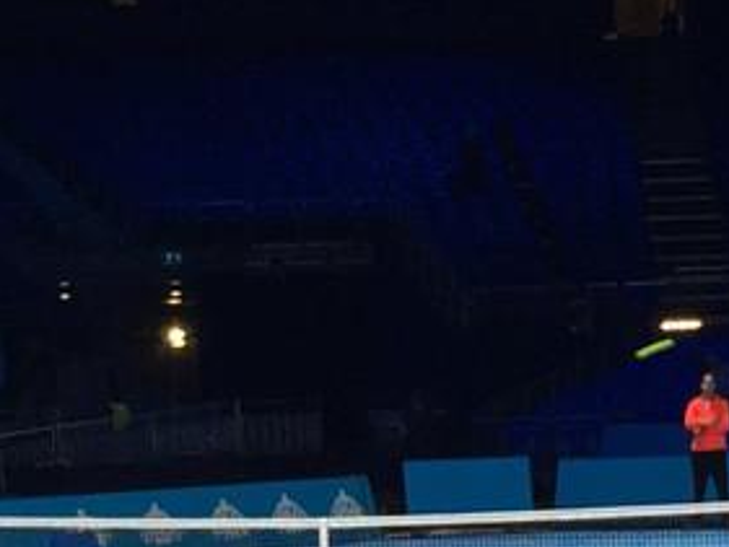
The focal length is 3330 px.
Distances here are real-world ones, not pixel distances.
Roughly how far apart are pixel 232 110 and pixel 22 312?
295 inches

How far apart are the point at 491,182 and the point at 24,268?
786cm

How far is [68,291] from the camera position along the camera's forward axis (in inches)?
1845

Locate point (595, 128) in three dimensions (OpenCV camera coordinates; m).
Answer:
(3.62, -2.28, 52.45)

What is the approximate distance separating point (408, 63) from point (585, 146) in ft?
12.0

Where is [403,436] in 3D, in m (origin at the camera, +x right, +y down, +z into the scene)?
(0.52, 2.17, 44.29)

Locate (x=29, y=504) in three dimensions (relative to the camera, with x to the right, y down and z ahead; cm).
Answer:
(-362, 250, 3593)

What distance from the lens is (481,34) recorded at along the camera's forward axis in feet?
177

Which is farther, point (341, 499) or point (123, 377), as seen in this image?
point (123, 377)

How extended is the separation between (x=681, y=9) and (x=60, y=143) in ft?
38.3

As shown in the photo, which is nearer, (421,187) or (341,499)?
(341,499)

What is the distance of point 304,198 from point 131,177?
105 inches

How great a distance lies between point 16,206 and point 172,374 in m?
4.36

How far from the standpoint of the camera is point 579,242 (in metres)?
49.5

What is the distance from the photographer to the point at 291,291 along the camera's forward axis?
4966cm

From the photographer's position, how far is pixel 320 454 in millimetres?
42827

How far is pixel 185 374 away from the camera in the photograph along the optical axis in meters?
50.2

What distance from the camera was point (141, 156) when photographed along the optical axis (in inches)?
1970

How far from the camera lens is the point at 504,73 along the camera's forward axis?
176 feet

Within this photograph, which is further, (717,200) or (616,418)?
(717,200)

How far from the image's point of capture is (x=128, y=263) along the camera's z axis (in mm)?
47208
